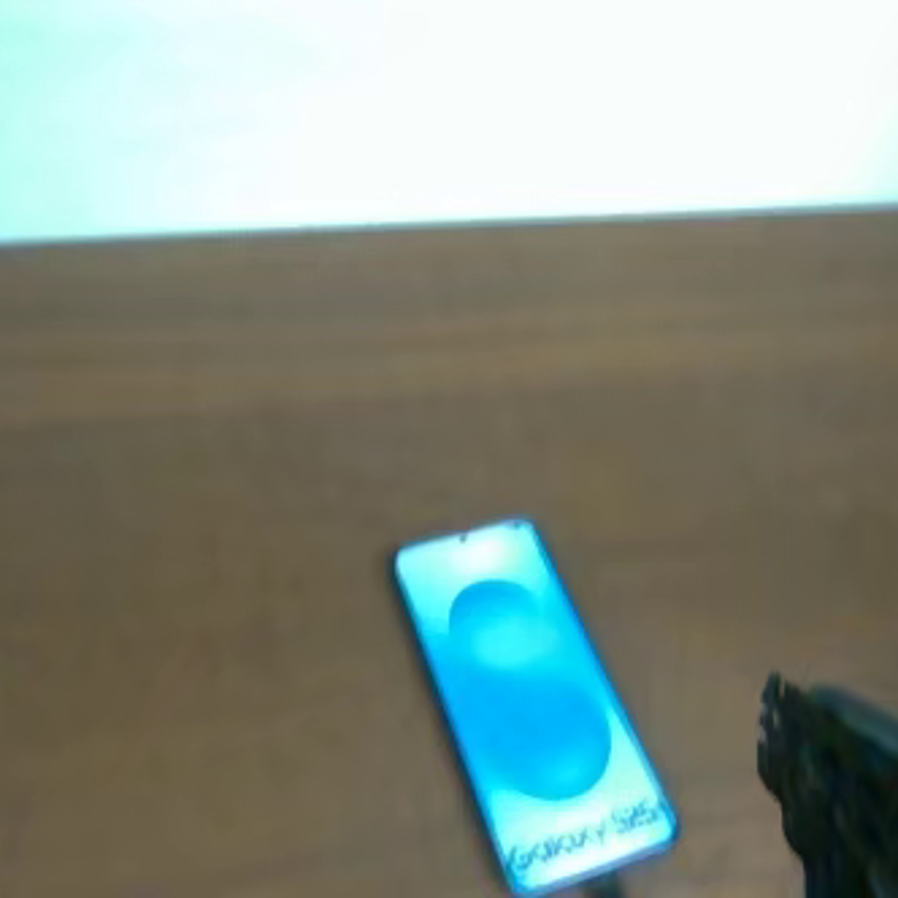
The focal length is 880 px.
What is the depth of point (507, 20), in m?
0.49
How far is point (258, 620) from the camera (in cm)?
40.7
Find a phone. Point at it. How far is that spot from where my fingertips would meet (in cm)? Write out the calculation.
Where the fingertips would meet: pixel (376, 723), depth ≈ 9.5 cm
Phone: pixel (580, 815), depth ≈ 35.4 cm
Forward = object depth − fingertip depth = 35.4 − 9.5 = 25.9 cm
Right of the fingertips ≈ 8.0 cm
Down from the fingertips ≈ 12.9 cm
Distance = √(forward² + right² + down²) = √(25.9² + 8.0² + 12.9²) = 30.0 cm
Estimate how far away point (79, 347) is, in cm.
50.3
